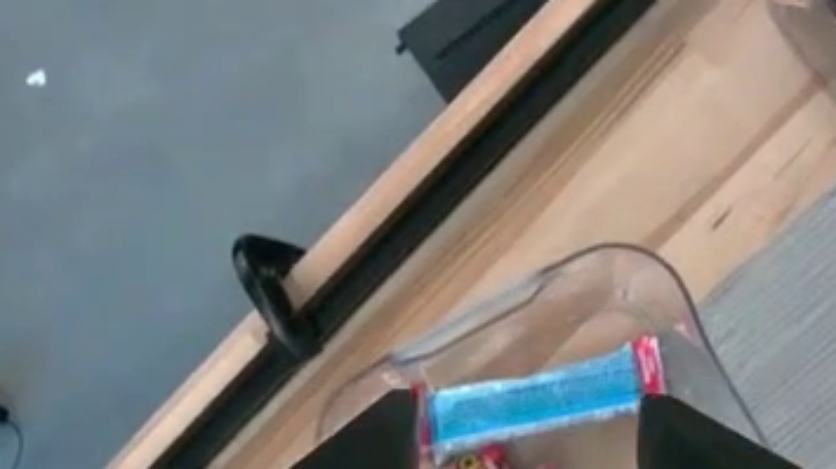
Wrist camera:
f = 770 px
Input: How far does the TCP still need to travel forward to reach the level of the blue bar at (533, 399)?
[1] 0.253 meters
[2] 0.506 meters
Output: 1
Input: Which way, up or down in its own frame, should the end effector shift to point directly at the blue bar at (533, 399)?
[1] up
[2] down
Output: 2
